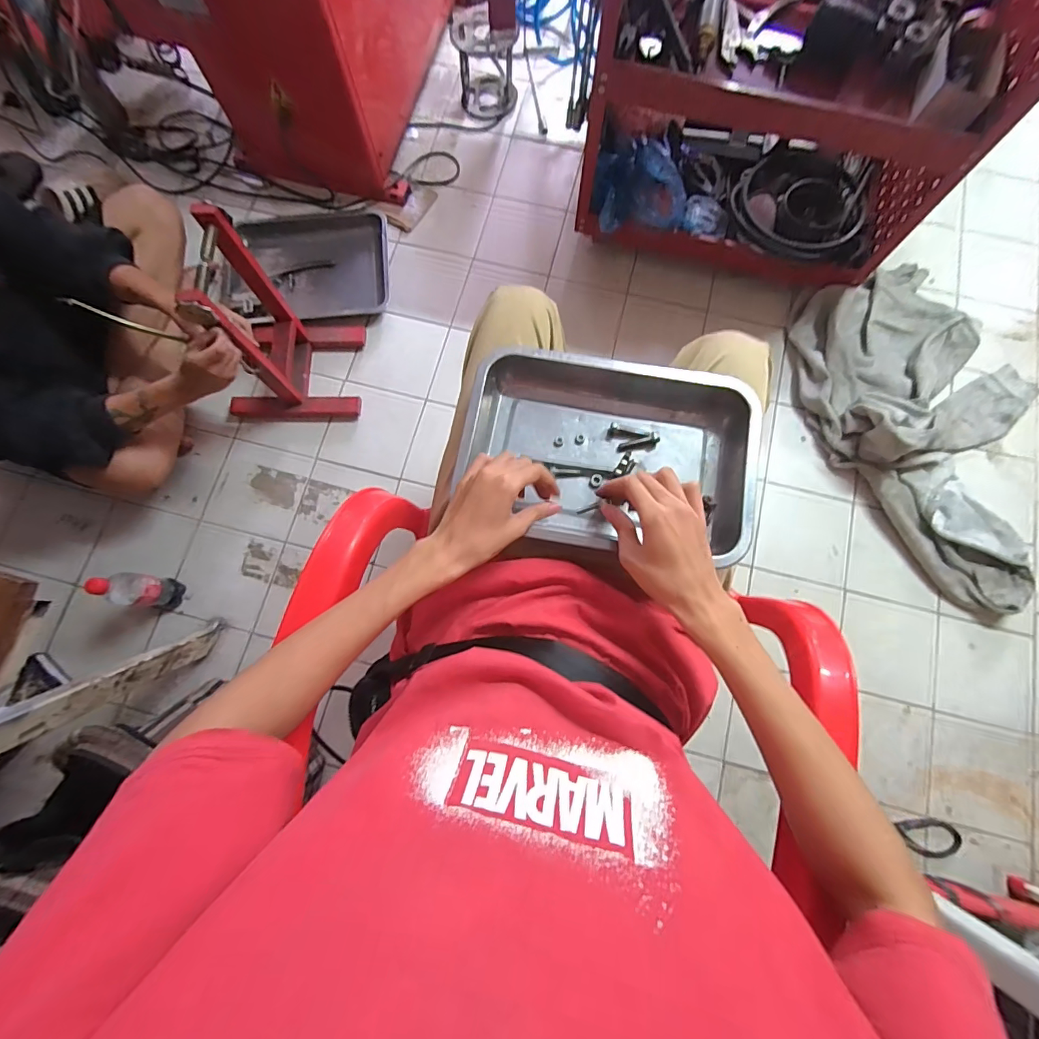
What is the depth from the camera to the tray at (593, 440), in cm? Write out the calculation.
Opposite edges: (462, 434), (757, 477)
Real size parallel to the image plane ≈ 33.2 cm
Apparent size = √((757 - 462)² + (477 - 434)²) = 298 px
Focal length ≈ 470 px
Distance from the camera = focal length × real size / apparent size = 470 × 33.2 / 298 = 52.4 cm
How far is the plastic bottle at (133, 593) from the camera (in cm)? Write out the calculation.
Opposite edges: (85, 581), (183, 600)
Real size parallel to the image plane ≈ 19.4 cm
Apparent size = √((183 - 85)² + (600 - 581)²) = 100 px
Distance from the camera = focal length × real size / apparent size = 470 × 19.4 / 100 = 91.2 cm
